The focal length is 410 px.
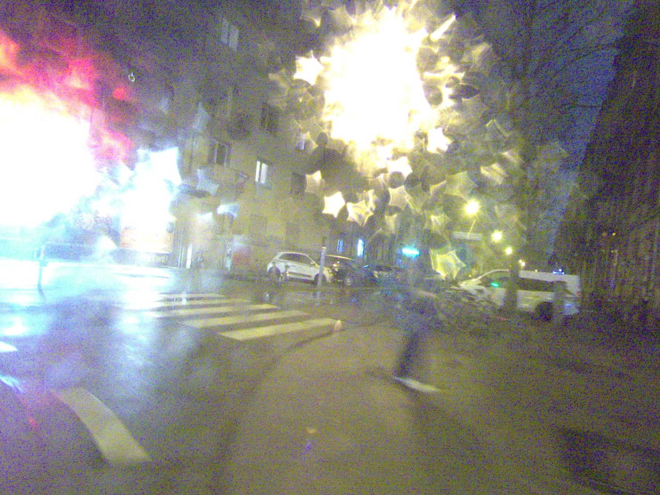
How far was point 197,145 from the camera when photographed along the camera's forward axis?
20.9m

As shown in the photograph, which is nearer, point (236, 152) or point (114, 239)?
point (114, 239)

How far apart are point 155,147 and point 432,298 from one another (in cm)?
1973

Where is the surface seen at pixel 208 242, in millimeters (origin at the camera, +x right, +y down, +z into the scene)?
(-6513, -253, 22103)

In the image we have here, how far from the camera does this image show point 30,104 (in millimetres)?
14321

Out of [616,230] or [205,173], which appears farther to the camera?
[616,230]

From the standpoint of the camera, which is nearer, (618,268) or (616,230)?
(618,268)

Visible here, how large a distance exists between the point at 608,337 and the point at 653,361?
3547 mm

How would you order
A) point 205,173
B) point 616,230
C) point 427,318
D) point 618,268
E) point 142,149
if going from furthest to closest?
1. point 616,230
2. point 618,268
3. point 205,173
4. point 142,149
5. point 427,318

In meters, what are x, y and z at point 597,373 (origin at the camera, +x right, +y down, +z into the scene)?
(4.52, 2.05, 6.70)

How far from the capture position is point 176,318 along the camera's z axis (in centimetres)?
2043

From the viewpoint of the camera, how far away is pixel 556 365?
6.99m

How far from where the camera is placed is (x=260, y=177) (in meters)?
25.9

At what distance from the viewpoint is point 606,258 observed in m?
28.2

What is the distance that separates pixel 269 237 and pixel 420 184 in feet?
115

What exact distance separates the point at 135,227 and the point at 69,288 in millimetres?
8668

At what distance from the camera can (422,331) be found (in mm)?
4892

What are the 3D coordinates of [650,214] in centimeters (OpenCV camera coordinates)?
(1297, -128, 1614)

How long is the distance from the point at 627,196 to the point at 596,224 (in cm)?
1282

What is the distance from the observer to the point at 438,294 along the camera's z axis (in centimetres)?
503

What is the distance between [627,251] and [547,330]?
12594 mm

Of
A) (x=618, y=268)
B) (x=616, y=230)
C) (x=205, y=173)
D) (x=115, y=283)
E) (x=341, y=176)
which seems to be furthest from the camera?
(x=341, y=176)

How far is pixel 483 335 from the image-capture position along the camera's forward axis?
389 inches
